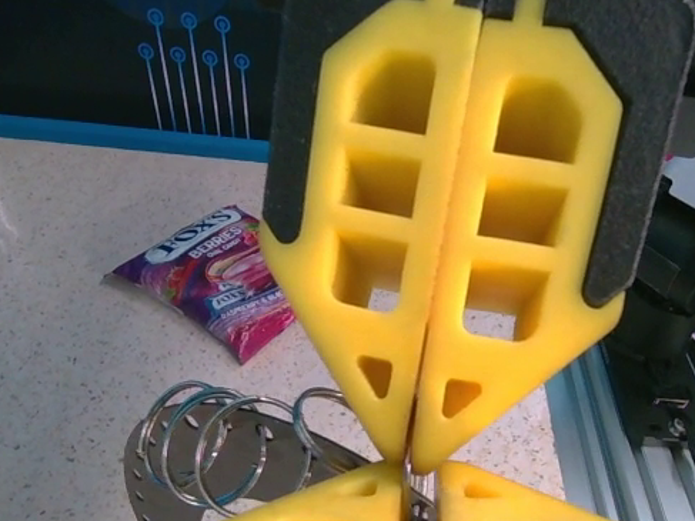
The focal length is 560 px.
the purple packet forward offset from the fingertips along the gripper's pointing direction - 32.7 centimeters.
the purple packet L-R distance from jaws - Left by 16.1 centimeters.
